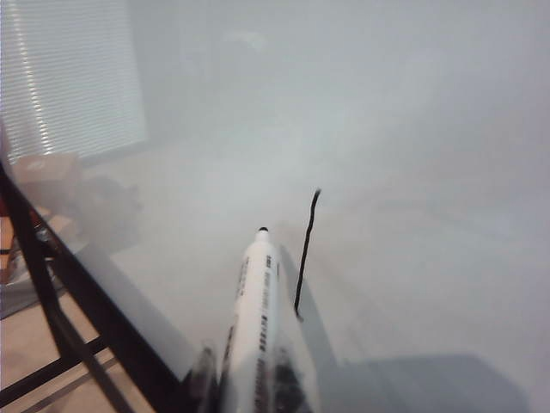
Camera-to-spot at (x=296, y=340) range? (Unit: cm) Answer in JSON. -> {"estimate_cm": 23.1}
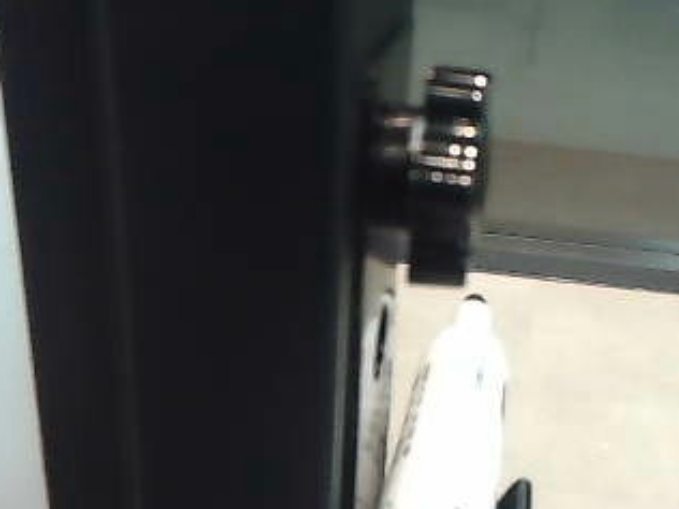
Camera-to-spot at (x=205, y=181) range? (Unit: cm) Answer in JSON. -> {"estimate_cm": 8.3}
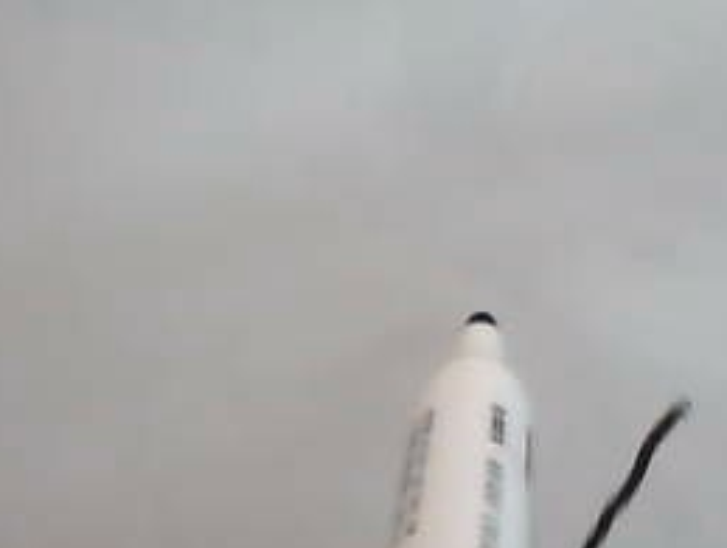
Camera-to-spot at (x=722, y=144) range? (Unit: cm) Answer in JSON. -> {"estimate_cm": 38.8}
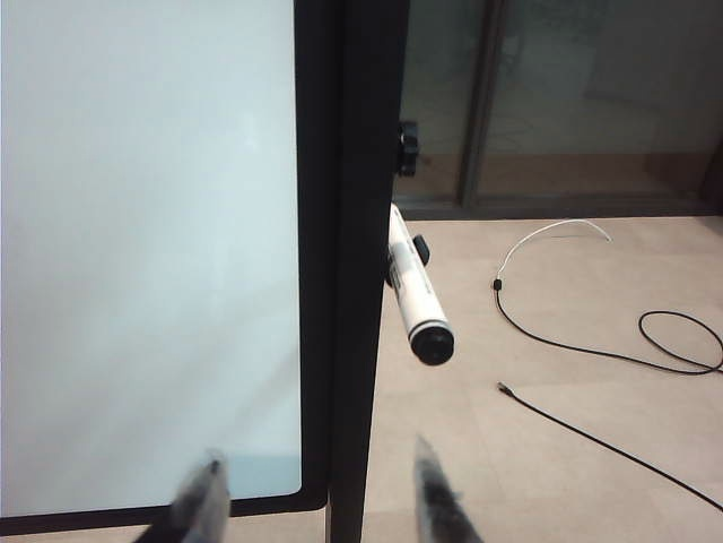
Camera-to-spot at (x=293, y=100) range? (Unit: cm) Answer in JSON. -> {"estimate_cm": 18.7}
